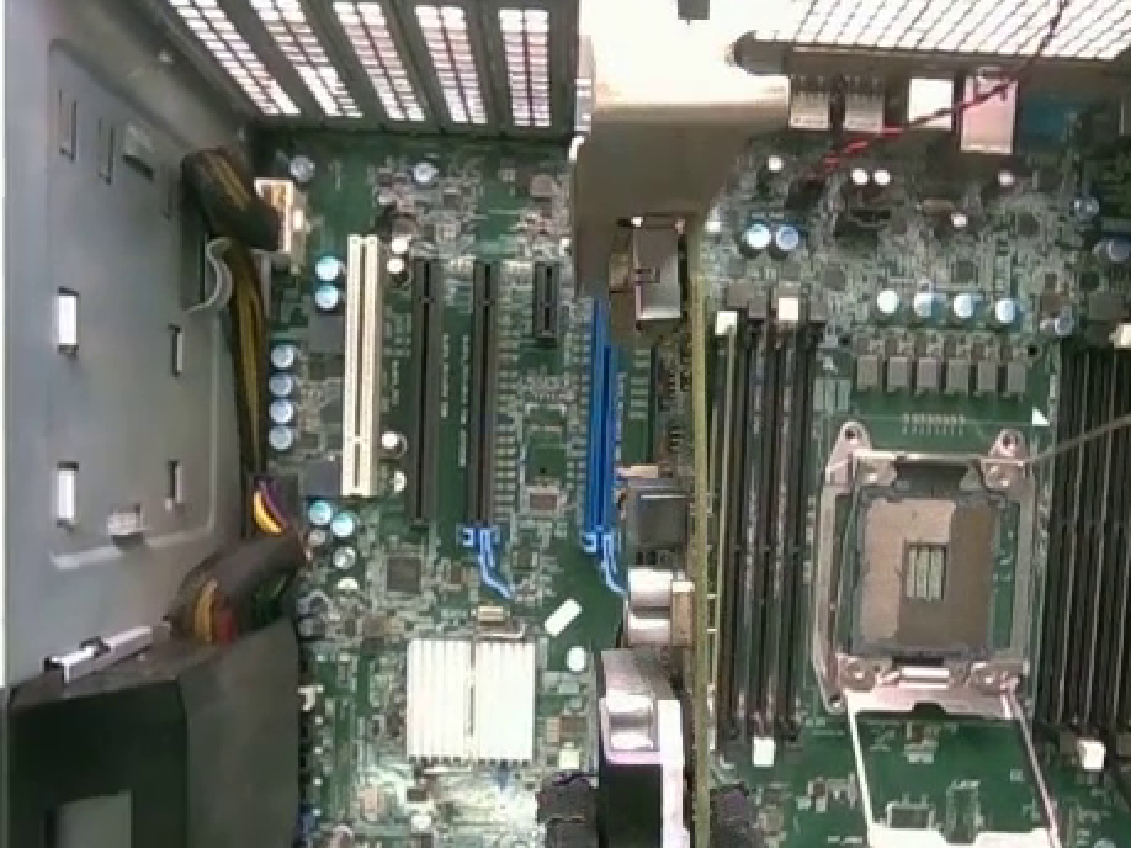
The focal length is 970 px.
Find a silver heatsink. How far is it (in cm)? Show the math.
Location: (471, 698)
Edge pixels: (405, 698), (535, 698)
Apparent span = 535 − 405 = 130 px
Actual span ≈ 4.5 cm
Depth = focal length × actual span / apparent span = 970 × 4.5 / 130 = 33.6 cm
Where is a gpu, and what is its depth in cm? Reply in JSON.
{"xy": [641, 785], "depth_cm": 13.1}
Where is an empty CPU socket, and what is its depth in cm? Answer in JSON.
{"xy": [925, 573], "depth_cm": 34.1}
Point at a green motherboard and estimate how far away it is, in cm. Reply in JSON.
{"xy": [937, 341], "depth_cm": 33.7}
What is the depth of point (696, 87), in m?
0.11
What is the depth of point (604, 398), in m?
0.33
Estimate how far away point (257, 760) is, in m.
0.28
